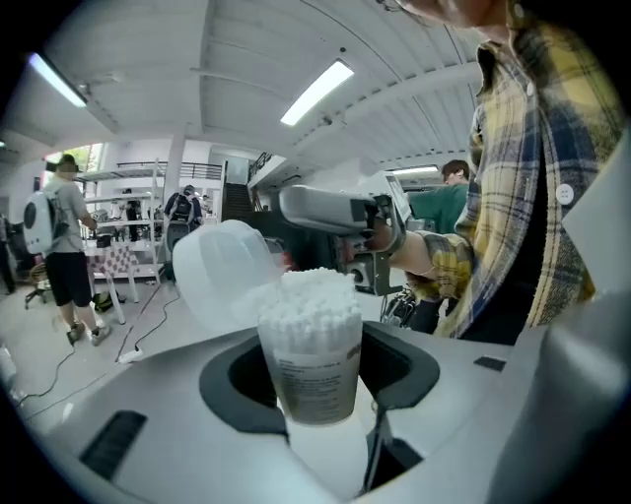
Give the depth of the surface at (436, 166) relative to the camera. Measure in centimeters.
209.4
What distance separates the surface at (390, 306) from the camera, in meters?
1.502
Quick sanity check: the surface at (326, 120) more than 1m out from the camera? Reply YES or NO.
YES
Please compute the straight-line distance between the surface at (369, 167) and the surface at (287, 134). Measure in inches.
80.4
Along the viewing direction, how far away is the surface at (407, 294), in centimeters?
144.7
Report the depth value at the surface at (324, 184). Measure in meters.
4.012
